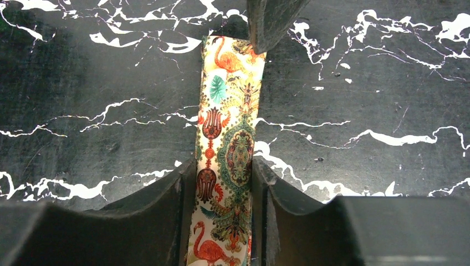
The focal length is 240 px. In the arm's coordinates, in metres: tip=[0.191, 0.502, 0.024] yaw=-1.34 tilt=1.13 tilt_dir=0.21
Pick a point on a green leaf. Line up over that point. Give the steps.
Green leaf: at (218, 84)
Where the gripper would land: (222, 163)
Offset right in the image ≈ -0.003 m
Offset up in the image ≈ 0.044 m
Image right, in the arm's axes = (cos(yaw), sin(yaw)) = (cos(-1.34), sin(-1.34)) = (0.229, -0.973)
Image up, in the arm's axes = (-sin(yaw), cos(yaw)) = (0.973, 0.229)
Move = offset right × image right + offset up × image up = -0.003 × (0.229, -0.973) + 0.044 × (0.973, 0.229) = (0.042, 0.013) m
Target = tip + move = (0.191, 0.502) + (0.042, 0.013) = (0.233, 0.515) m
Distance to move = √(0.042² + 0.013²) = 0.044 m
Lined up already (within 0.02 m)? 0.044 ≥ 0.02, so no
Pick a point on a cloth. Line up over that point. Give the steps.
Cloth: at (219, 245)
Where the gripper would land: (222, 163)
Offset right in the image ≈ -0.002 m
Offset up in the image ≈ -0.047 m
Image right, in the arm's axes = (cos(yaw), sin(yaw)) = (cos(-1.34), sin(-1.34)) = (0.229, -0.973)
Image up, in the arm's axes = (-sin(yaw), cos(yaw)) = (0.973, 0.229)
Move = offset right × image right + offset up × image up = -0.002 × (0.229, -0.973) + (-0.047) × (0.973, 0.229) = (-0.046, -0.009) m
Target = tip + move = (0.191, 0.502) + (-0.046, -0.009) = (0.145, 0.493) m
Distance to move = √((-0.046)² + (-0.009)²) = 0.047 m
Lined up already (within 0.02 m)? 0.047 ≥ 0.02, so no
